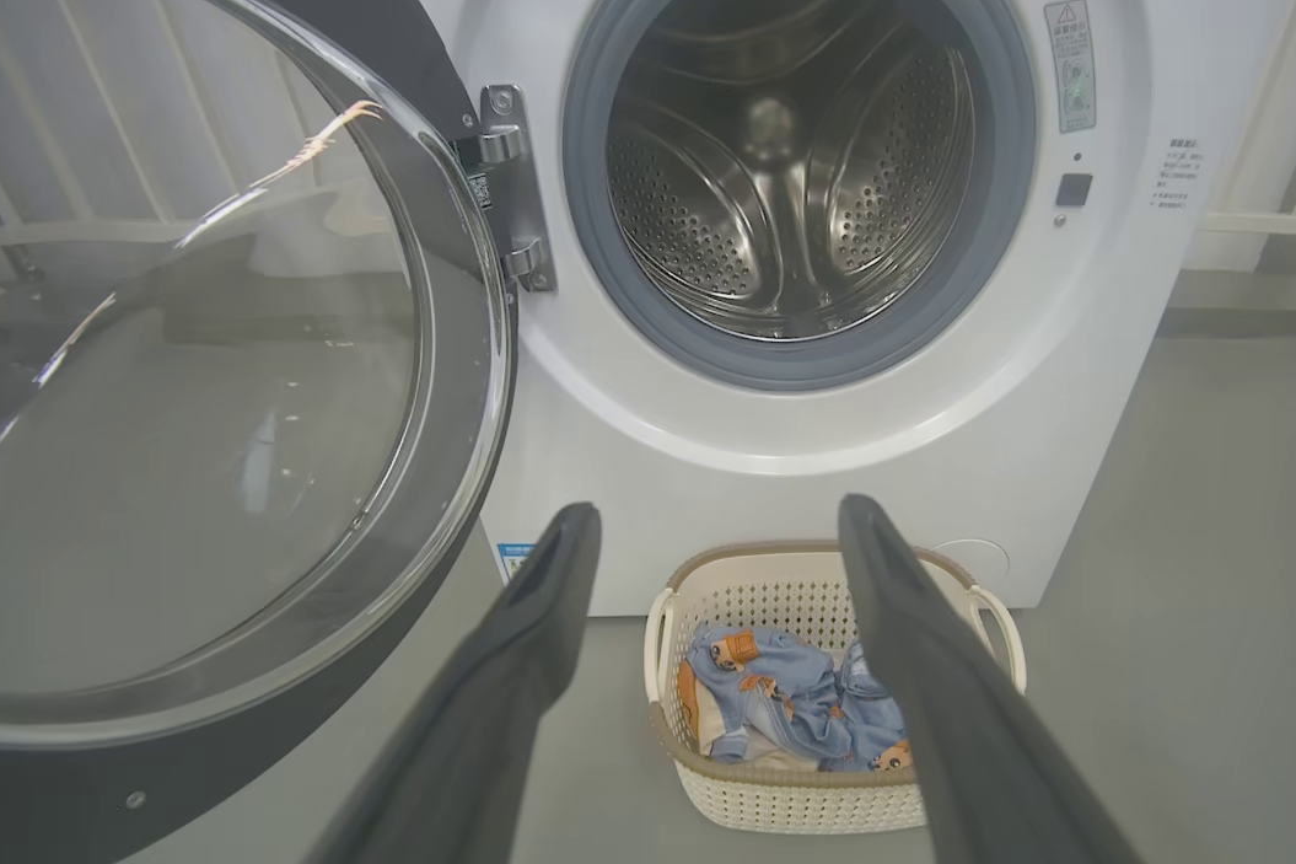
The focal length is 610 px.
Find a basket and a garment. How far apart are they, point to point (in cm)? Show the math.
Basket: at (749, 585), depth ≈ 58.5 cm
Garment: at (765, 675), depth ≈ 50.6 cm
Difference in the image plane ≈ 5.3 cm
Depth difference = 58.5 - 50.6 = 7.9 cm
Straight-line distance = √(difference in the image plane² + depth difference²) = √(5.3² + 7.9²) = 9.5 cm
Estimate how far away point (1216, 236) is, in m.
1.339
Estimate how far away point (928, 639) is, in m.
0.075
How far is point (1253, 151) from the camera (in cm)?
118.7
